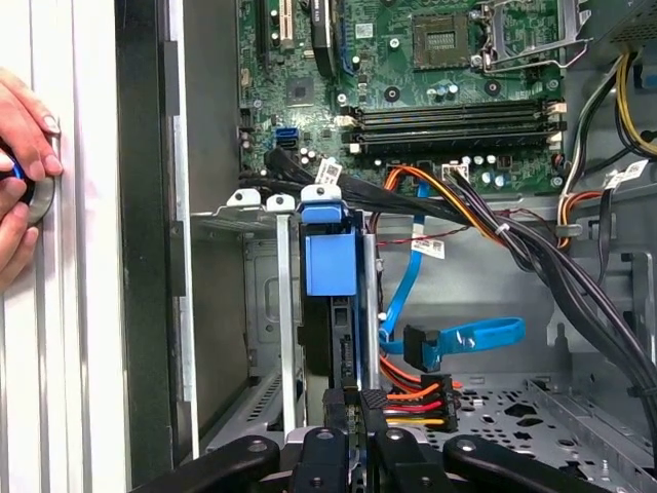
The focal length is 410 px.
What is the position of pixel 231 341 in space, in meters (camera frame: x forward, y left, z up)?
(0.286, 0.066, -0.064)

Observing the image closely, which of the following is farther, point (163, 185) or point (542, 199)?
point (542, 199)

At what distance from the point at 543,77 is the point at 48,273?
441mm

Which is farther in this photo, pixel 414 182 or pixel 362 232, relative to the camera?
pixel 414 182

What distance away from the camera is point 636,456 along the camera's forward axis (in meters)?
0.20

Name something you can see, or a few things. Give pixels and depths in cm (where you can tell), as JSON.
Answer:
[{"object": "disk", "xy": [341, 337], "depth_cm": 18.1}, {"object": "drive cage", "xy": [279, 340]}]

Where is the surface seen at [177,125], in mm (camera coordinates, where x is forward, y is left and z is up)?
(172, 63, 53)

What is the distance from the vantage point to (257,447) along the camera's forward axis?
0.343 feet

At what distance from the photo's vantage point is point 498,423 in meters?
0.26

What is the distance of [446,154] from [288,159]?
121mm

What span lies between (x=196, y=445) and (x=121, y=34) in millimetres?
176

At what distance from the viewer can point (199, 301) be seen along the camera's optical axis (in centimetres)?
23.1

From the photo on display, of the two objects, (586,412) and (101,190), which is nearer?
(586,412)

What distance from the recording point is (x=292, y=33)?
31.2cm

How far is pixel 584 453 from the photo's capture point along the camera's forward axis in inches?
8.39

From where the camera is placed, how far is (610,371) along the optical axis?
0.856ft

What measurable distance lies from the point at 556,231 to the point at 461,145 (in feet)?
0.30

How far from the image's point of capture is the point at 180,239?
0.564 ft
